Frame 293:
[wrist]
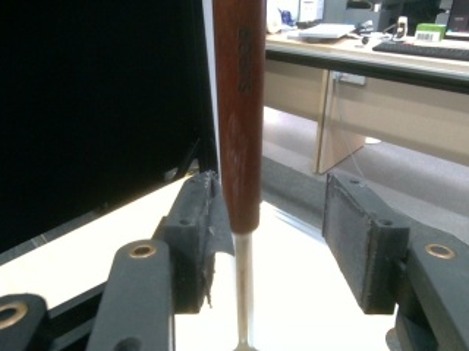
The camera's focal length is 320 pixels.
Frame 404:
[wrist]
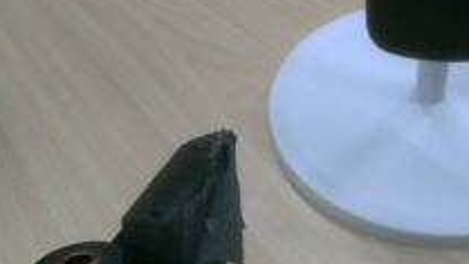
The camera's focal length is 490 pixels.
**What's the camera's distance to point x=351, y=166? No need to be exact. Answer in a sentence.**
It's about 0.27m away.

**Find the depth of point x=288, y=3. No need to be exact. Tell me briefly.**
Looks like 0.41m.

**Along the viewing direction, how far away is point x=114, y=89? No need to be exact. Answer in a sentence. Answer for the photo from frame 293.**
The camera is 1.25m from point x=114, y=89.

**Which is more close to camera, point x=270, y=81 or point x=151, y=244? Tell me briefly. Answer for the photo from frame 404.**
Going with point x=151, y=244.

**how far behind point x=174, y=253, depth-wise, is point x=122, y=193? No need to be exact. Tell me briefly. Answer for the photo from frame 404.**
Roughly 0.23m.

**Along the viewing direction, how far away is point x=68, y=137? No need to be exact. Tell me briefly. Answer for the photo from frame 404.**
Roughly 0.35m.

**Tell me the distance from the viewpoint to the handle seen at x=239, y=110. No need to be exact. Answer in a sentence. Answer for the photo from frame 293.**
It's about 0.12m away.

